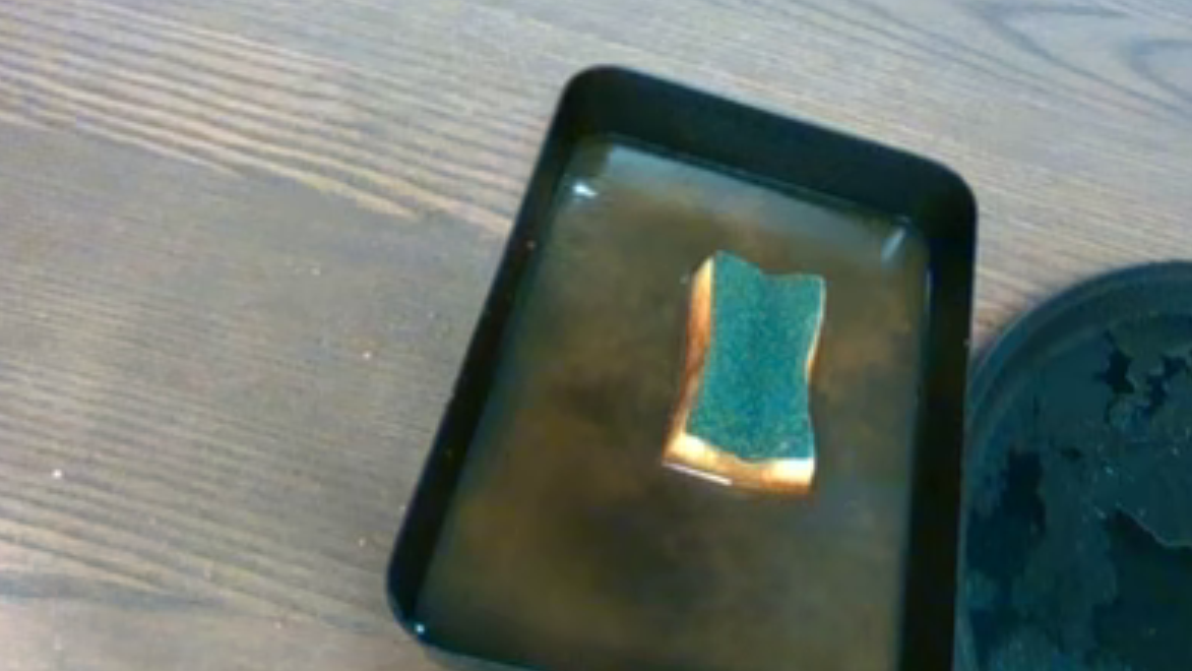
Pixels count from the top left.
(1) Would the sponge take up more room on the table than the rectangular black tray seen at (483, 379)?
Solution: no
(2) Which would use up more space in a suitcase: the sponge or the rectangular black tray seen at (483, 379)?
Solution: the rectangular black tray
